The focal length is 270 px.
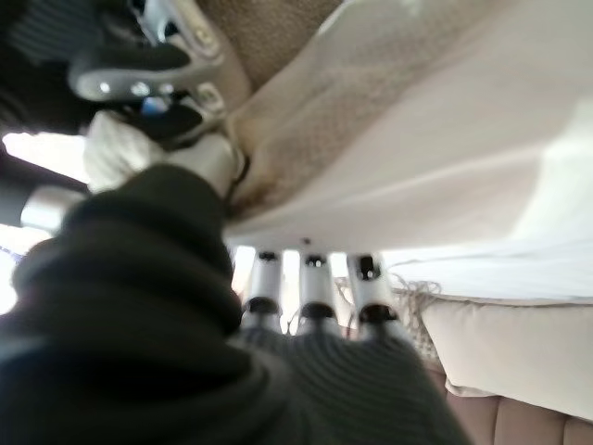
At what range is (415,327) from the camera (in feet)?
3.190

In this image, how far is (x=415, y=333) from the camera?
3.219 feet

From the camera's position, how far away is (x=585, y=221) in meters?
0.355

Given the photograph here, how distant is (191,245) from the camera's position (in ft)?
0.211

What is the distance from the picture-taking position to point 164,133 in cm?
11.5

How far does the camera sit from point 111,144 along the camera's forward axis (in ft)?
0.361

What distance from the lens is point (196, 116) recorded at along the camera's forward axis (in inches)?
4.75
